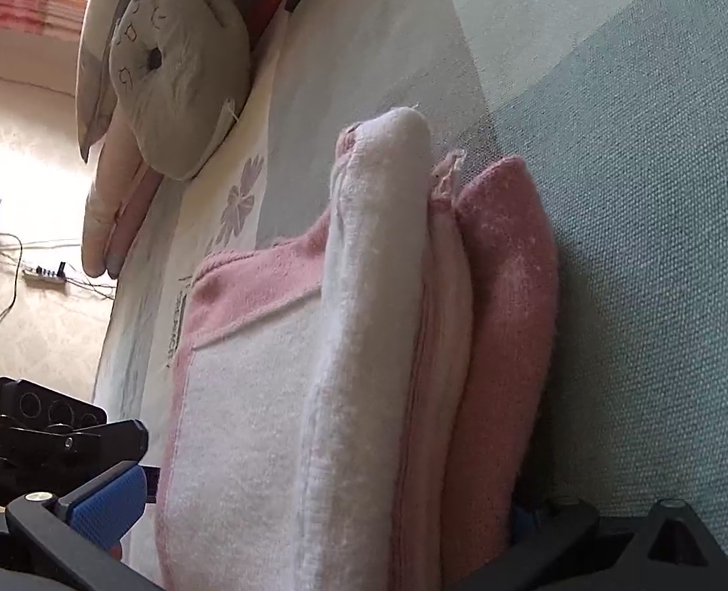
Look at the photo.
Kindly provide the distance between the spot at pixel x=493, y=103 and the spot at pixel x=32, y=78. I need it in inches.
around 120.6 inches
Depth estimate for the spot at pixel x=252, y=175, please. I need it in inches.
around 18.9 inches
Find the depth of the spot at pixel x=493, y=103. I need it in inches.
around 7.7 inches
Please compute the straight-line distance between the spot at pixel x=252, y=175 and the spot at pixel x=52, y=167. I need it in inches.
around 89.0 inches
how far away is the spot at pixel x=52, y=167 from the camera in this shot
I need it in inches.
around 82.6 inches
